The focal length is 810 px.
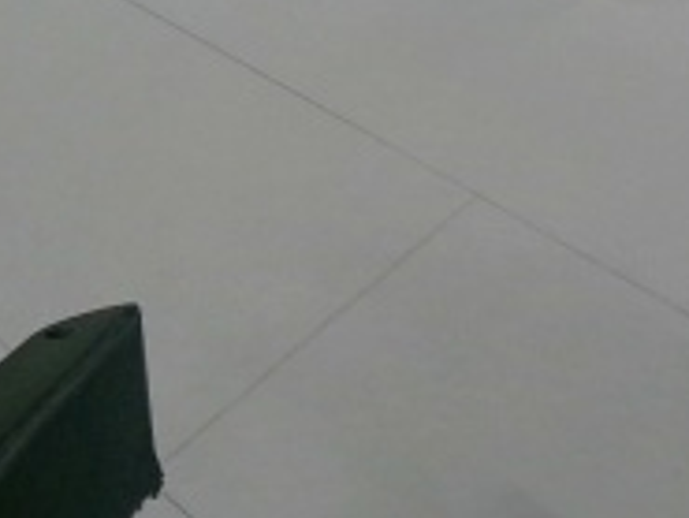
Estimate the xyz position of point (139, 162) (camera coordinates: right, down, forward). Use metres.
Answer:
(-0.046, -0.022, 0.190)

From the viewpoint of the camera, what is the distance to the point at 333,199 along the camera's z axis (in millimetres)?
181

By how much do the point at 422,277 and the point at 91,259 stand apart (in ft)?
0.22

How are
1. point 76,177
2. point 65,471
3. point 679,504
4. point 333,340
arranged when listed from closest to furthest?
point 65,471, point 679,504, point 333,340, point 76,177

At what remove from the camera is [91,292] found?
163 mm

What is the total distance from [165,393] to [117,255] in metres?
0.04

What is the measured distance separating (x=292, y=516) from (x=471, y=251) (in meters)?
0.07

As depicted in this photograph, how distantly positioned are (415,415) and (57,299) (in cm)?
7.4

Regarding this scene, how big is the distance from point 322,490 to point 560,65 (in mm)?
136

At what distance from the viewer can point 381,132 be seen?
197mm

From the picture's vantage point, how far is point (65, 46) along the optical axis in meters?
0.22

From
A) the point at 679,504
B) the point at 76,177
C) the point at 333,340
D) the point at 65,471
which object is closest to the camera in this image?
the point at 65,471

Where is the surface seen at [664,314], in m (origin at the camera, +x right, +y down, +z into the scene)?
(0.064, 0.011, 0.156)

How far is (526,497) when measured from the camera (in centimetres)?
13.1

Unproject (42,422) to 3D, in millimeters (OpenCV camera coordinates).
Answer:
(-27, 15, 73)

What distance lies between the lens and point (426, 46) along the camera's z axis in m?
0.22

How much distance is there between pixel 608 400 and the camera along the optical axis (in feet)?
0.47

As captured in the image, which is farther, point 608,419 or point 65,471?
point 608,419

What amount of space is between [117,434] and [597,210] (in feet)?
0.40

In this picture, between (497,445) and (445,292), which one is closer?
(497,445)

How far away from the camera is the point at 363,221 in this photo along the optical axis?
17.6 centimetres

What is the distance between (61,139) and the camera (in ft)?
0.64

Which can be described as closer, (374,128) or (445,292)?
(445,292)
